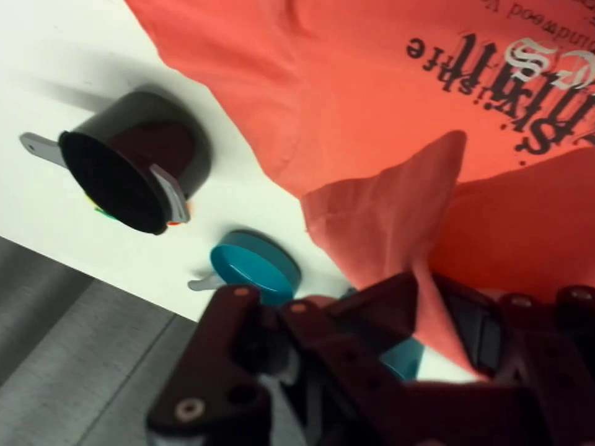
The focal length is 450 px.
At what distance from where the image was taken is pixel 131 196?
17.53 inches

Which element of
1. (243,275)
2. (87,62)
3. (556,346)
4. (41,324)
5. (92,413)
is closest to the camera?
(556,346)

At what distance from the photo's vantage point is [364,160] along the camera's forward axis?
1.174 ft

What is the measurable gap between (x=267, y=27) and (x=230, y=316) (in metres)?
0.254

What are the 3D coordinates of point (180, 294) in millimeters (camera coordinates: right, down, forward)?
(-191, 117, 750)

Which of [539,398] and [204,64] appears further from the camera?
[204,64]

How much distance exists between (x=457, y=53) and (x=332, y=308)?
0.211 metres

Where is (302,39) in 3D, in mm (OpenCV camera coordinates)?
(4, -122, 303)

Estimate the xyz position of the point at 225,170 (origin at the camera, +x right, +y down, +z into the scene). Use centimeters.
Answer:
(-7.1, -5.2, 45.7)

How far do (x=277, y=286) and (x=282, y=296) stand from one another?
0.014m

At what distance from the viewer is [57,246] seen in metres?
0.827

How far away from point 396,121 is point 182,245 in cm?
38.6

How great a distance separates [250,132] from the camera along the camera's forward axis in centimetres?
38.9

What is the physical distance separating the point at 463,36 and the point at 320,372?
23.2 centimetres

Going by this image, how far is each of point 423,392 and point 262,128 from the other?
317mm

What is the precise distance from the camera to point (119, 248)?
2.332 ft

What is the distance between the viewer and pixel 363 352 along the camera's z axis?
0.101 metres

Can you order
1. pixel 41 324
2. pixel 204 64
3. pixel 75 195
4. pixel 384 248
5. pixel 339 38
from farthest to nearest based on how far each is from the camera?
pixel 41 324, pixel 75 195, pixel 204 64, pixel 339 38, pixel 384 248

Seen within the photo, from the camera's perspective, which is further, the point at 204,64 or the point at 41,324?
the point at 41,324

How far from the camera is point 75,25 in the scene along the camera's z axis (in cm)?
39.8

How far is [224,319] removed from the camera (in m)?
0.115

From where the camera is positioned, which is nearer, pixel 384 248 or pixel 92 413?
pixel 384 248

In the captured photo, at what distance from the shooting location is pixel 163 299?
79.7cm
